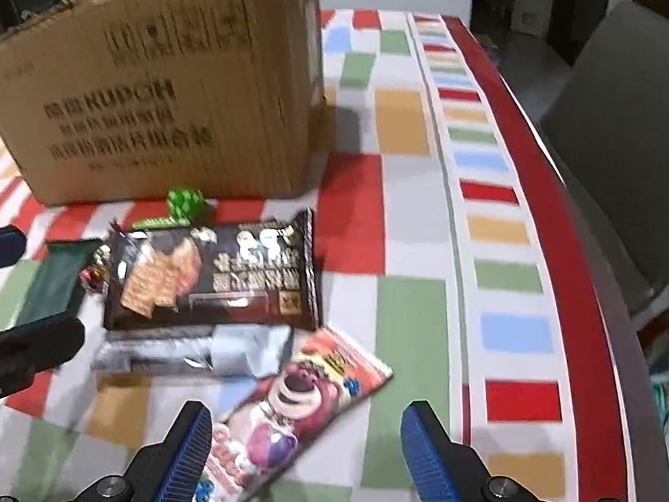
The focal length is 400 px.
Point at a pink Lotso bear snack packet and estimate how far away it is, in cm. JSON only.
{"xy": [331, 370], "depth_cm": 17.7}
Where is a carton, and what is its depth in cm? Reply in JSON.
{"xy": [154, 83], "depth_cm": 18.9}
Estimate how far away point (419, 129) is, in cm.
30.0
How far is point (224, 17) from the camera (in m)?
0.154
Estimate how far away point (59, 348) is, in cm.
11.5
